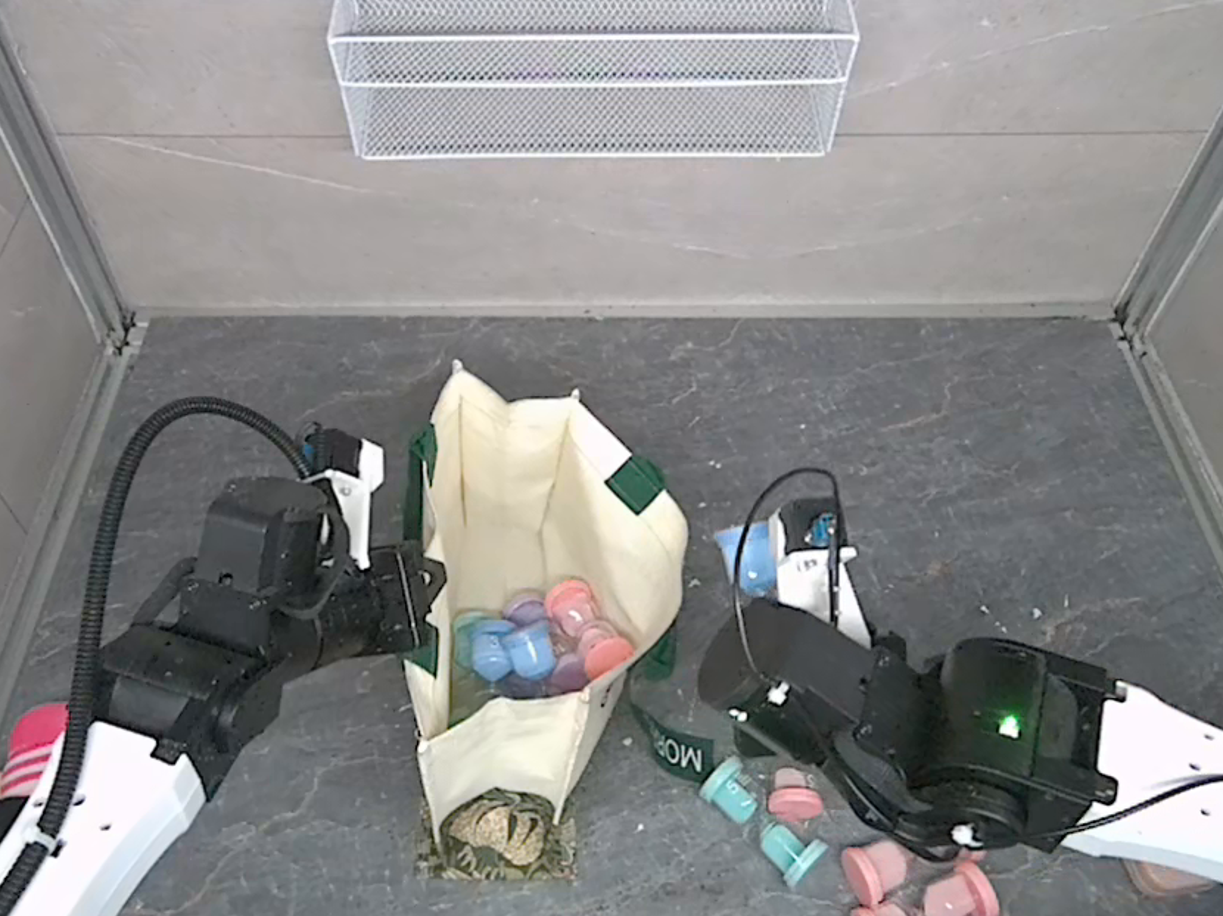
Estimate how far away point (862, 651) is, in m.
0.506
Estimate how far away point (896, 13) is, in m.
0.996
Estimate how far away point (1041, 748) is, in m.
0.452
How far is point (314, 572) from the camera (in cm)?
61.2
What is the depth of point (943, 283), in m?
1.255
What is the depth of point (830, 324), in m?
1.229
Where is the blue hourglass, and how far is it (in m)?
(532, 650), 0.864 m
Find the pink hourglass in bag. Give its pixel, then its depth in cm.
(573, 607), 91.5 cm
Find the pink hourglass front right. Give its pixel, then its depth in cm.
(967, 896), 81.6 cm
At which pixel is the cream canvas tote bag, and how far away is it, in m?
(528, 491), 0.962 m
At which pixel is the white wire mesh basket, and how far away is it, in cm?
(747, 69), 90.3 cm
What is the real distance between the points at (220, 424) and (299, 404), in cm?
52.3
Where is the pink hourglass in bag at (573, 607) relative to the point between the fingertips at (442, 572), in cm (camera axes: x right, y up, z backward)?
9.5, -5.1, -13.7
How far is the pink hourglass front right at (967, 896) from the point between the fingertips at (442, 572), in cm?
46.9
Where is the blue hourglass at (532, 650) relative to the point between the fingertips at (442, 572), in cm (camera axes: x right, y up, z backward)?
6.2, -7.6, -8.6
